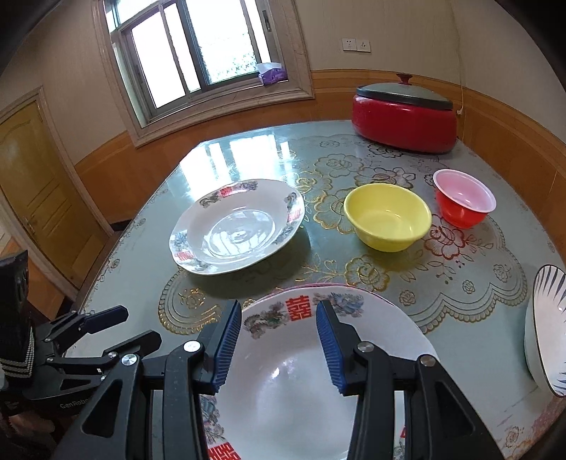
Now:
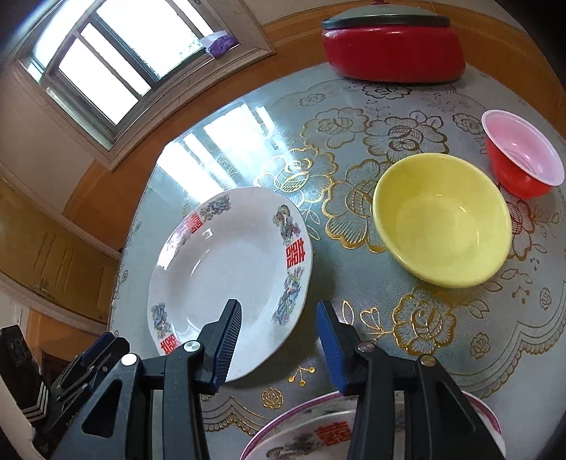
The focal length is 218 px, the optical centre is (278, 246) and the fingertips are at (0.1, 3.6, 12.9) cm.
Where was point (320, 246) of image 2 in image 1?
[307, 224]
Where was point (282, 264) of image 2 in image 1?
[282, 220]
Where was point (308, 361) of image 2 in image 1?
[284, 283]
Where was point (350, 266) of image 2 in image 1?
[323, 236]
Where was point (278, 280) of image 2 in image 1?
[277, 229]
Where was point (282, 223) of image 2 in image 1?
[289, 201]
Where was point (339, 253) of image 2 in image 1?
[318, 229]
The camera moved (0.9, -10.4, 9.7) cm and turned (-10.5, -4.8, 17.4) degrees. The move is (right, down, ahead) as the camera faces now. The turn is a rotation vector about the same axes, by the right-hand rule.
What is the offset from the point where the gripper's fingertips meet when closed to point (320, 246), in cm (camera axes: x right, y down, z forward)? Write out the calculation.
Match in image 1: (307, 224)
Lens distortion: small
With the camera's turn undone = (307, 224) rotated by (10.5, 4.8, -17.4) degrees = (313, 171)
Shift in y = 171 − 246 = -75 px
Pixels from centre = 171 − 246 = -75 px
Depth = (focal length × move down − pixels from centre × move ahead) ÷ shift = (218 × (-10.4) − (-75) × 9.7) ÷ (-75) = (-2267.2 − (-727.5)) ÷ (-75) = -1539.7 ÷ (-75) = 20.5 cm
Right of the camera = (x − centre x) × depth ÷ focal length = (320 − 278) × 20.5 ÷ 218 = 3.9 cm
Down from the camera = (y − centre y) × depth ÷ focal length = (246 − 246) × 20.5 ÷ 218 = 0.0 cm
From the fingertips = (right, down, depth) − fingertips = (3.9, 0.0, 20.5) − (0.1, 3.6, 12.9) = (3.8, -3.6, 7.6) cm
Between the fingers? no
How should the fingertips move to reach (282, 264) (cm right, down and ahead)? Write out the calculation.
Match in image 1: (282, 220)
Lens distortion: small
With the camera's turn undone = (282, 220) rotated by (10.5, 4.8, -17.4) degrees = (286, 176)
Shift in y = 176 − 264 = -88 px
Pixels from centre = 176 − 246 = -70 px
Depth = (focal length × move down − pixels from centre × move ahead) ÷ shift = (218 × (-10.4) − (-70) × 9.7) ÷ (-88) = (-2267.2 − (-679)) ÷ (-88) = -1588.2 ÷ (-88) = 18.0 cm
Right of the camera = (x − centre x) × depth ÷ focal length = (282 − 278) × 18.0 ÷ 218 = 0.3 cm
Down from the camera = (y − centre y) × depth ÷ focal length = (264 − 246) × 18.0 ÷ 218 = 1.5 cm
From the fingertips = (right, down, depth) − fingertips = (0.3, 1.5, 18.0) − (0.1, 3.6, 12.9) = (0.2, -2.1, 5.1) cm
Between the fingers? no
